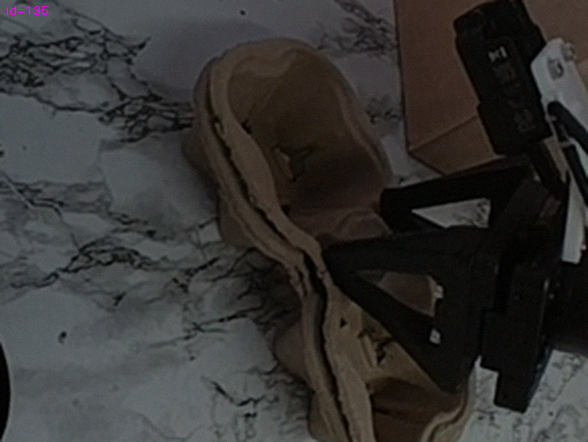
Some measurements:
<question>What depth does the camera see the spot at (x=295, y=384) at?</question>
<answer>Approx. 33.8 cm</answer>
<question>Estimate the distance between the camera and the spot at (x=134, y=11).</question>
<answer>Approx. 34.0 cm</answer>
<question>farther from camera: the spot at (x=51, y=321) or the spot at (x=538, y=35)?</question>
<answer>The spot at (x=51, y=321)</answer>
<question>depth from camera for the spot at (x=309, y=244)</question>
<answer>Approx. 29.0 cm</answer>
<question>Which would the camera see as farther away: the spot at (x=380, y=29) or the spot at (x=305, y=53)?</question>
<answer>The spot at (x=380, y=29)</answer>
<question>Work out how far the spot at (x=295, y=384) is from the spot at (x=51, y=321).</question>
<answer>Approx. 13.0 cm</answer>
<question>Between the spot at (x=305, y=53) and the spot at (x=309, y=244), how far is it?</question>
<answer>Approx. 10.3 cm</answer>
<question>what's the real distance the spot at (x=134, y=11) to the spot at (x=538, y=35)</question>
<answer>Approx. 21.0 cm</answer>
